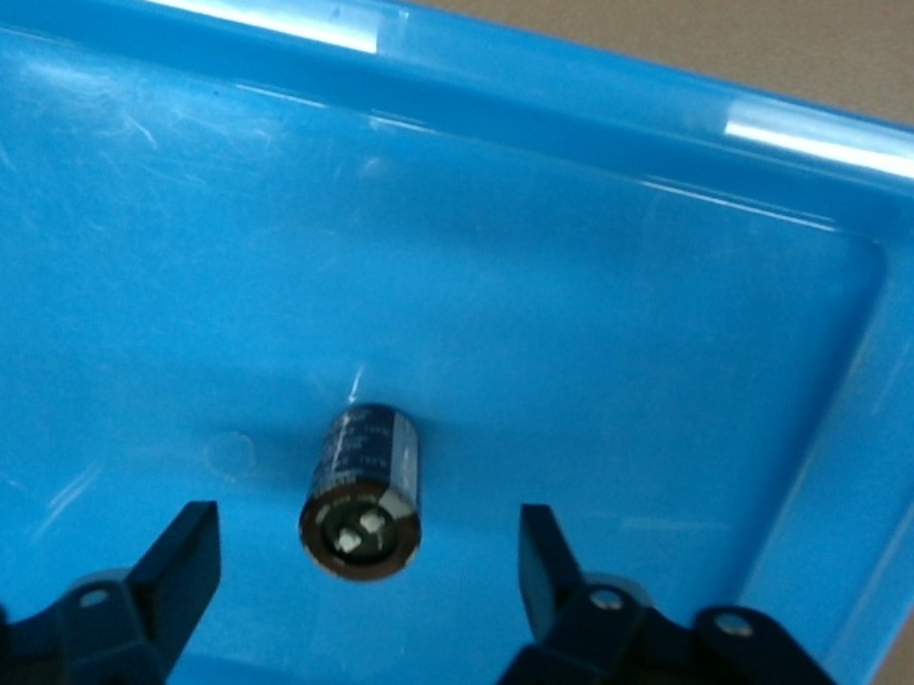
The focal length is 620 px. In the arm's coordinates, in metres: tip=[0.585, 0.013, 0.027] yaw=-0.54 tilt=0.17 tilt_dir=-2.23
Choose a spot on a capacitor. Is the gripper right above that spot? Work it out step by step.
Capacitor: at (362, 495)
Going straight down, the gripper lands at: (368, 548)
Error right in the picture: about 0.000 m
Error up in the picture: about 0.023 m
Picture right, in the arm's axes = (cos(yaw), sin(yaw)) = (cos(-0.54), sin(-0.54)) = (0.858, -0.514)
Picture up, in the arm's axes = (-sin(yaw), cos(yaw)) = (0.514, 0.858)
Move = error right * picture right + error up * picture up = 0.000 * (0.858, -0.514) + 0.023 * (0.514, 0.858) = (0.012, 0.020) m
Goal = tip + move = (0.585, 0.013) + (0.012, 0.020) = (0.597, 0.033) m
Length of the move = sqrt(0.012^2 + 0.020^2) = 0.023 m
Lined up (within 0.02 m)? 0.023 >= 0.02, so no
